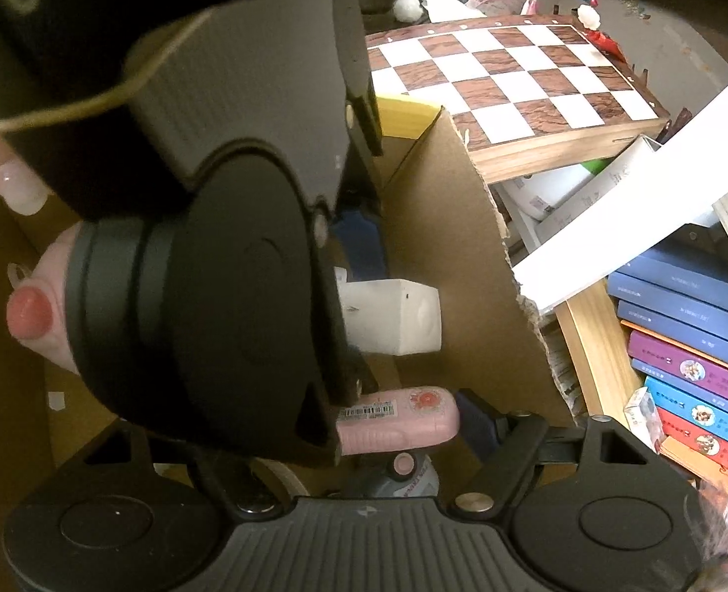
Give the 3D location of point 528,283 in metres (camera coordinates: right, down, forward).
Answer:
(0.120, -0.010, 0.252)

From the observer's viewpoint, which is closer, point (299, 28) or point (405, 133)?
point (299, 28)

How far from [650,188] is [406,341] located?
0.542ft

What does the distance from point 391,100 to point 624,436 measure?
14.9cm

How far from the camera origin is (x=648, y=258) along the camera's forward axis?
0.234 m

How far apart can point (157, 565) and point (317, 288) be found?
60 mm

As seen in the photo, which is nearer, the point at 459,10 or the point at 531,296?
the point at 531,296

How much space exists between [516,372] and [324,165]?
4.12 inches

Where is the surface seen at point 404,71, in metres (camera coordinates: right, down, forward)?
(0.028, -0.157, 0.225)

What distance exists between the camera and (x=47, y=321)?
0.101 m

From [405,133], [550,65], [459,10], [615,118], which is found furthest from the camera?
[459,10]

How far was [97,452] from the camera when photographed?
0.061 meters

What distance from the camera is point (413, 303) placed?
0.149 meters

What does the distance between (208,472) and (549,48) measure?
0.335 meters

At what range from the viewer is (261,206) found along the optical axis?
4.8 cm

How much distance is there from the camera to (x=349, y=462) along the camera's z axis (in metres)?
0.179

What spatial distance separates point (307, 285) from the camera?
67mm

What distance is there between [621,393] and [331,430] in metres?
0.263

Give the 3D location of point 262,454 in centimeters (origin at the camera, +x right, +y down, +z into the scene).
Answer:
(-1.6, 2.5, 5.4)

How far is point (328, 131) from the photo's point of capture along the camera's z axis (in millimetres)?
72

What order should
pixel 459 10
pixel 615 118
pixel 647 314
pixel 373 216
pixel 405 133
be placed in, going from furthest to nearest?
pixel 459 10
pixel 647 314
pixel 615 118
pixel 405 133
pixel 373 216

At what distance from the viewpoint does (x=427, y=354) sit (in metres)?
0.184

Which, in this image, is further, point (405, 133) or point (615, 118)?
point (615, 118)
